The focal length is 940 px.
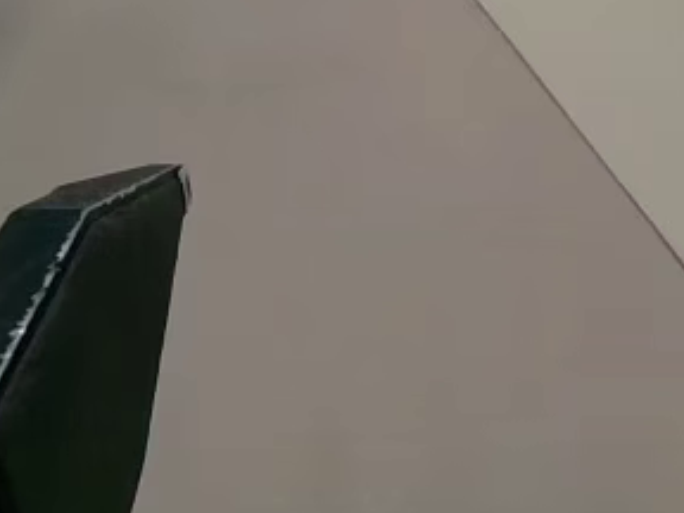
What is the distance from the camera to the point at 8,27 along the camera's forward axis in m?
0.324

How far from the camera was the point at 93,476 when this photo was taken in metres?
0.076

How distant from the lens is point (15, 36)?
323 millimetres

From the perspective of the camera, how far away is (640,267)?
0.328 meters

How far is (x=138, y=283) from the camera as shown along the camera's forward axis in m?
0.087

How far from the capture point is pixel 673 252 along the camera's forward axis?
33.8 cm

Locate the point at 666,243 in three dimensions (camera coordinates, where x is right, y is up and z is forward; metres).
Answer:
(0.120, 0.005, 0.341)

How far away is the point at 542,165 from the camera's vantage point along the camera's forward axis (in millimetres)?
354

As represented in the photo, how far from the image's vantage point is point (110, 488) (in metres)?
0.079

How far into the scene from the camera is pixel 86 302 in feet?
0.240
